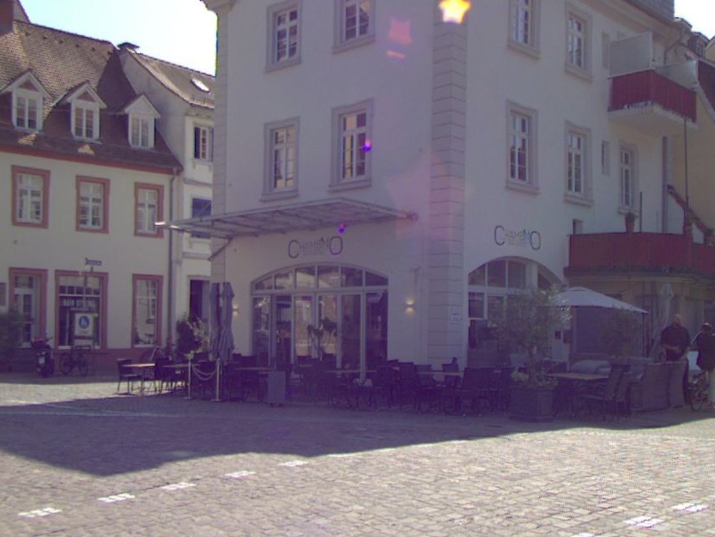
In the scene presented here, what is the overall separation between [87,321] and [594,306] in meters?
16.3

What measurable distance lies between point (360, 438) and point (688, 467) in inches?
153

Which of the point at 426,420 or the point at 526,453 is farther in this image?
the point at 426,420

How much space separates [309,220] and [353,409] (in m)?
6.53

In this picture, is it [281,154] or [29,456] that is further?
[281,154]

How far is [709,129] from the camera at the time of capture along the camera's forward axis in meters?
27.3

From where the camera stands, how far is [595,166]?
23.9m

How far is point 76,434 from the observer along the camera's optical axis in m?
10.8

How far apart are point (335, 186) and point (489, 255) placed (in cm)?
427

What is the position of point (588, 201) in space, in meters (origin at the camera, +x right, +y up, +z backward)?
(6.24, 1.73, -23.66)

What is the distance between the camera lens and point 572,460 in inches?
361

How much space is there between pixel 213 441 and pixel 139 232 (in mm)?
23407

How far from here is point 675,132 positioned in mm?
27797

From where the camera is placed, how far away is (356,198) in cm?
1826

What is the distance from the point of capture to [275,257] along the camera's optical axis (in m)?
23.0

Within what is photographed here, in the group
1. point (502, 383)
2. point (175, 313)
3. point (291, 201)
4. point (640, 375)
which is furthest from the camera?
point (175, 313)

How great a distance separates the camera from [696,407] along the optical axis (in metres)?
17.6

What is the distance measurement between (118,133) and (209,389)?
49.0 feet

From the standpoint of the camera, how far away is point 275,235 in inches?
908

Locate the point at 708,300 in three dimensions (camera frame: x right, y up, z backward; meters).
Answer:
(10.10, -0.90, -25.22)

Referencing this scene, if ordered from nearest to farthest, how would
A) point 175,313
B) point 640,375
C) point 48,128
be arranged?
point 640,375
point 48,128
point 175,313

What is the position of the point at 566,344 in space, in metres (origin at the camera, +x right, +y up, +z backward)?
(5.41, -1.91, -22.49)

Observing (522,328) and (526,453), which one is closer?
(526,453)
